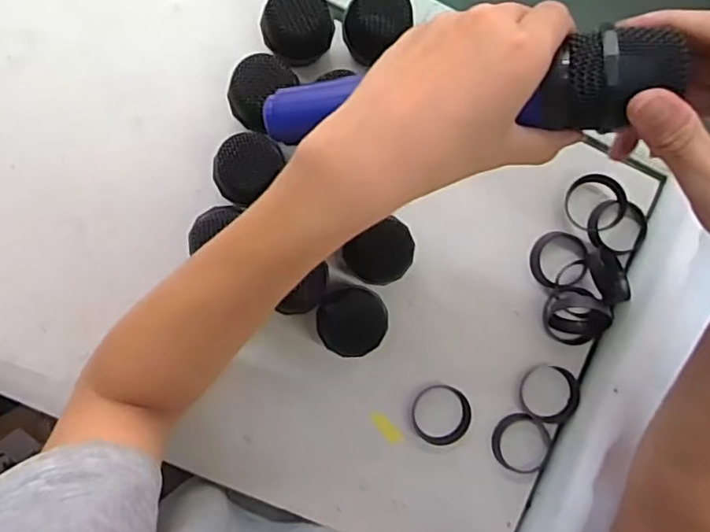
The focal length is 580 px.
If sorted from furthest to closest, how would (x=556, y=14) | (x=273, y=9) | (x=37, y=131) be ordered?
(x=37, y=131) > (x=273, y=9) > (x=556, y=14)

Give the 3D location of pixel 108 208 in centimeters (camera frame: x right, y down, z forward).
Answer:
(-17.6, -4.1, 41.3)

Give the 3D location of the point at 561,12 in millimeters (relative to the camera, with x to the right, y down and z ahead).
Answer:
(94, -115, 265)

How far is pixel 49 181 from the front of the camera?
16.11 inches

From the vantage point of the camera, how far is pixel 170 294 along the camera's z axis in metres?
0.30

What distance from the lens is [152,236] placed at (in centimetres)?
41.8

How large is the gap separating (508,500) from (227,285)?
0.29 m

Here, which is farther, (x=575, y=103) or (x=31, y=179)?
(x=31, y=179)

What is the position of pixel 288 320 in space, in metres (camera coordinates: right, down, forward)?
(-0.049, 0.040, 0.424)

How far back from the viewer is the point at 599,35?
0.26m

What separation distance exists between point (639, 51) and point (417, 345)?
251 millimetres

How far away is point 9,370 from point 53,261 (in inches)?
3.23

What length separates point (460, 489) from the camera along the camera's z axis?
44.2 centimetres

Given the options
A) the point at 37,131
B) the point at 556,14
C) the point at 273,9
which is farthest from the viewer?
the point at 37,131

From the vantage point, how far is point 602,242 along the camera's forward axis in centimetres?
44.4

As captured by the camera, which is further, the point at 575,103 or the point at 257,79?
the point at 257,79

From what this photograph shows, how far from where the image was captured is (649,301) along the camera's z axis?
0.42m

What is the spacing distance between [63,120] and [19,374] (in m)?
0.18

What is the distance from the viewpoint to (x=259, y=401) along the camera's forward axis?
42.5cm

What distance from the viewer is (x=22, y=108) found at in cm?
40.5

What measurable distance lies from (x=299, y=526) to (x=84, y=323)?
219 mm

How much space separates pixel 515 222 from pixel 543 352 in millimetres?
103

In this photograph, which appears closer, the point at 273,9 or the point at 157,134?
the point at 273,9
